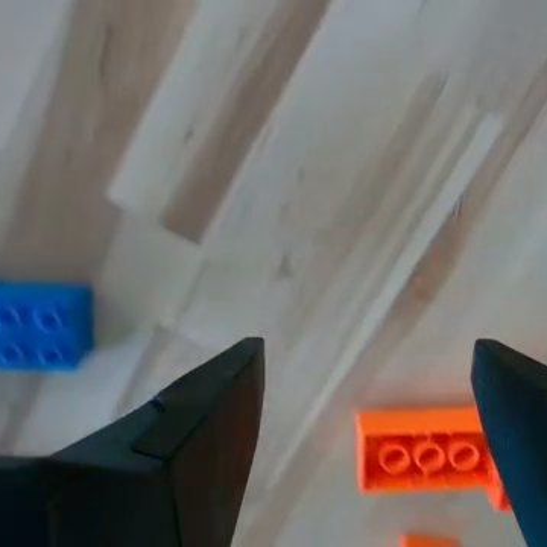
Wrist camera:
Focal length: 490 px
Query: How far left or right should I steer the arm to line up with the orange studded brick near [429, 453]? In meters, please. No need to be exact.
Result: 0.04 meters right
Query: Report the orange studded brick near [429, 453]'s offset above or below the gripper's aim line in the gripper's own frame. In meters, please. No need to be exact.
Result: 0.10 meters down
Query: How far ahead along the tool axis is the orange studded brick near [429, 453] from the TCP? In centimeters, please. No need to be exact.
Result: 10 centimeters
